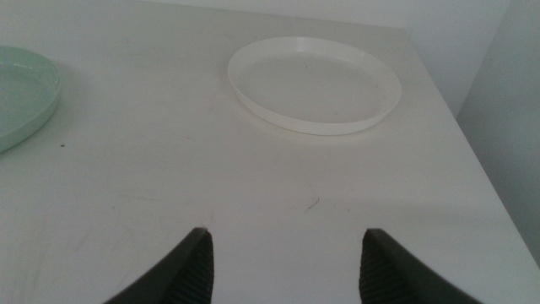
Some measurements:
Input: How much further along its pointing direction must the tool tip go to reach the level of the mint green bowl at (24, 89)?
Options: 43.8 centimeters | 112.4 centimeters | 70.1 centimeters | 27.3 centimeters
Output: 27.3 centimeters
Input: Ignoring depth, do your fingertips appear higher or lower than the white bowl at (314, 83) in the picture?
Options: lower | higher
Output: lower
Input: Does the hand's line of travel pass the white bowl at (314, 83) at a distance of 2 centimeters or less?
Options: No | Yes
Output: No
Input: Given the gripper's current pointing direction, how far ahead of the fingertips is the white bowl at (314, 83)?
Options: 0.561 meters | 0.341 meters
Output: 0.341 meters
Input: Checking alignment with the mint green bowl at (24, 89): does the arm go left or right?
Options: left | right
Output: left
